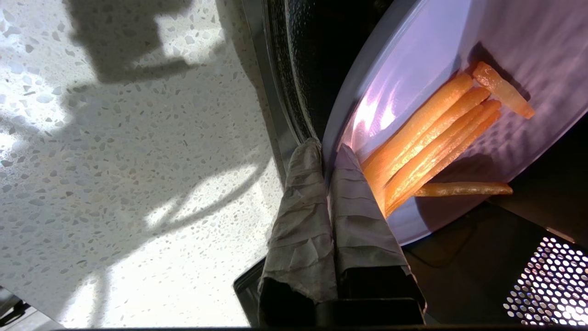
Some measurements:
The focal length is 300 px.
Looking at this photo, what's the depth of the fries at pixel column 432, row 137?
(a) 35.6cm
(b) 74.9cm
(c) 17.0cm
c
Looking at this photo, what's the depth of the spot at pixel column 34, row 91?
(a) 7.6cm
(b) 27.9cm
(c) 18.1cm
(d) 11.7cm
d
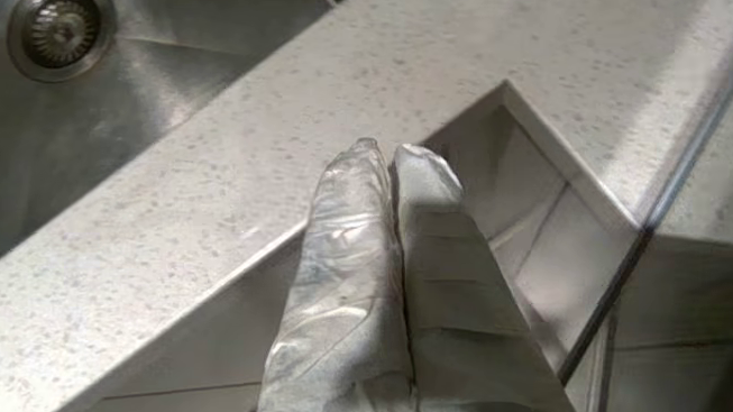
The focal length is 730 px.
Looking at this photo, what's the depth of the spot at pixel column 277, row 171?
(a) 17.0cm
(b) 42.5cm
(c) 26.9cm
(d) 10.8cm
b
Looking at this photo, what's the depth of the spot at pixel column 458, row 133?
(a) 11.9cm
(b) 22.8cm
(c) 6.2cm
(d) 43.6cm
d
